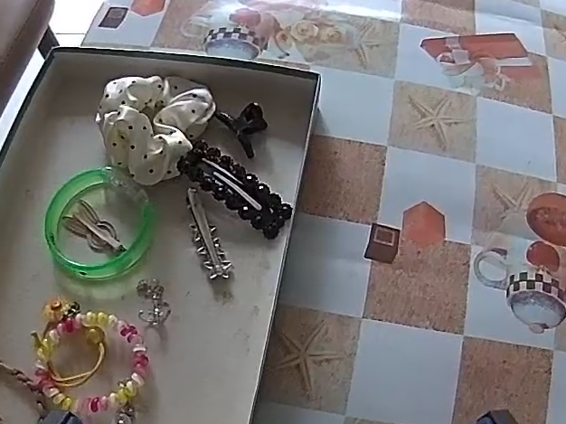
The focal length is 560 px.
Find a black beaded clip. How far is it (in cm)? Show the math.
Position in the image: (208, 166)
Edges: (188, 152), (284, 224)
Size in pixels = √((284 − 188)² + (224 − 152)²) = 120 px
Physical size ≈ 7.9 cm
Distance from the camera = focal length × physical size ÷ size in pixels = 560 × 7.9 ÷ 120 = 36.9 cm
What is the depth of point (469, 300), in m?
0.35
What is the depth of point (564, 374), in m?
0.33
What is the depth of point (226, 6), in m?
0.44
